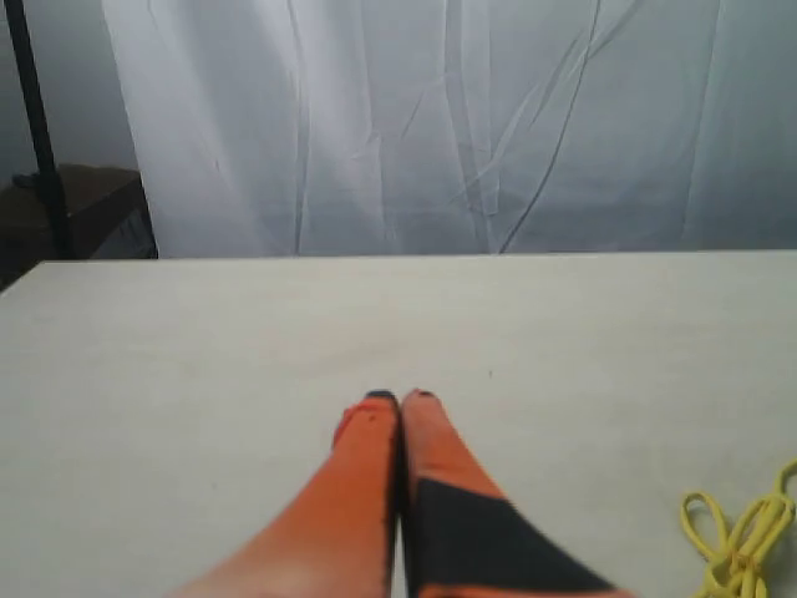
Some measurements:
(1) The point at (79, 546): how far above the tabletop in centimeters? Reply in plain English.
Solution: Measured up from the tabletop, the point at (79, 546) is at 0.0 cm.
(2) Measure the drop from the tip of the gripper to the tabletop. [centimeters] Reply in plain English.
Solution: The fingertips are 20.6 cm off the tabletop.
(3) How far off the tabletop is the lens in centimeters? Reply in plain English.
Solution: The camera is 28.6 cm above the tabletop.
